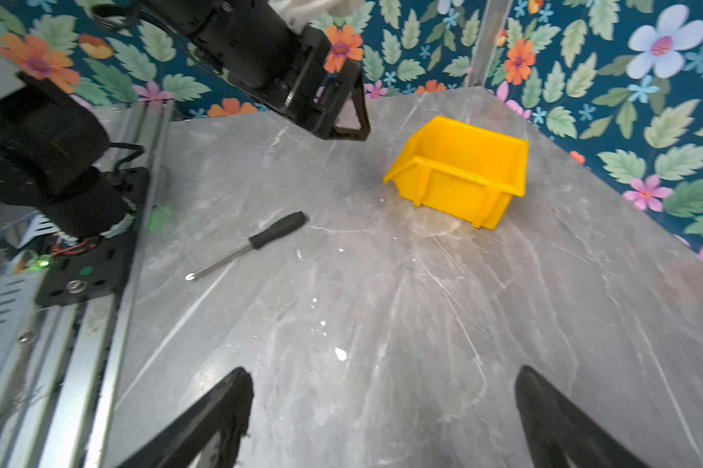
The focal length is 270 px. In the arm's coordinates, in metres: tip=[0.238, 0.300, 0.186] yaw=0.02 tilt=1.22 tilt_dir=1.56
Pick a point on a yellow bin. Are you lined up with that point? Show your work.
Yellow bin: at (464, 182)
Going straight down, the gripper lands at: (357, 444)
Offset right in the image ≈ 0.122 m
Offset up in the image ≈ 0.241 m
Image right, in the arm's axes = (cos(yaw), sin(yaw)) = (cos(0.02), sin(0.02)) = (1.000, 0.020)
Image up, in the arm's axes = (-sin(yaw), cos(yaw)) = (-0.020, 1.000)
Move = offset right * image right + offset up * image up = 0.122 * (1.000, 0.020) + 0.241 * (-0.020, 1.000) = (0.117, 0.243) m
Goal = tip + move = (0.238, 0.300) + (0.117, 0.243) = (0.355, 0.543) m
Length of the move = sqrt(0.117^2 + 0.243^2) = 0.270 m
Lined up (within 0.02 m)? 0.270 >= 0.02, so no
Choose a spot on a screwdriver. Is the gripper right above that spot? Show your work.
Screwdriver: at (285, 225)
Going straight down, the gripper lands at: (357, 444)
Offset right in the image ≈ -0.104 m
Offset up in the image ≈ 0.214 m
Image right, in the arm's axes = (cos(yaw), sin(yaw)) = (cos(0.02), sin(0.02)) = (1.000, 0.020)
Image up, in the arm's axes = (-sin(yaw), cos(yaw)) = (-0.020, 1.000)
Move = offset right * image right + offset up * image up = -0.104 * (1.000, 0.020) + 0.214 * (-0.020, 1.000) = (-0.108, 0.212) m
Goal = tip + move = (0.238, 0.300) + (-0.108, 0.212) = (0.130, 0.512) m
Length of the move = sqrt((-0.108)^2 + 0.212^2) = 0.238 m
Lined up (within 0.02 m)? 0.238 >= 0.02, so no
